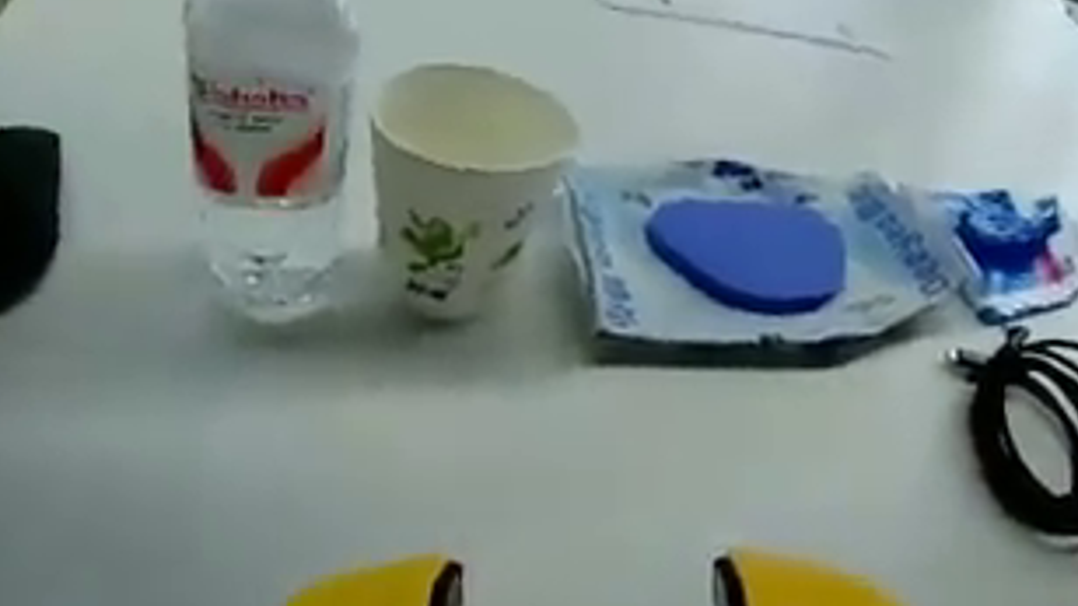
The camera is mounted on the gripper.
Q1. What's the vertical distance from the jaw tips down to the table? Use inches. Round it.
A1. The tool tip's height over the table is 4 inches.

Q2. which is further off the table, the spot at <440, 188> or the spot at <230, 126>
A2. The one that's higher is the spot at <230, 126>.

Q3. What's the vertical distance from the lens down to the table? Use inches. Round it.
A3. The lens's height over the table is 9 inches.

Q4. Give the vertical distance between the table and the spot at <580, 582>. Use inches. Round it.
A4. The spot at <580, 582> is 0 inches above the table.

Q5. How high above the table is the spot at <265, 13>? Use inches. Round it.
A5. Measured up from the table, the spot at <265, 13> is at 5 inches.

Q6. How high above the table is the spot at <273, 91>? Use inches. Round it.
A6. Measured up from the table, the spot at <273, 91> is at 4 inches.

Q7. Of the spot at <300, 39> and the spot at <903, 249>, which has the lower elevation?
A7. The one that's lower is the spot at <903, 249>.

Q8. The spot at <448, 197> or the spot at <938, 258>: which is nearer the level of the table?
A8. Of the spot at <448, 197> and the spot at <938, 258>, the spot at <938, 258> is lower.

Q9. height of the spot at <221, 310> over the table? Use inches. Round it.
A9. Measured up from the table, the spot at <221, 310> is at 0 inches.

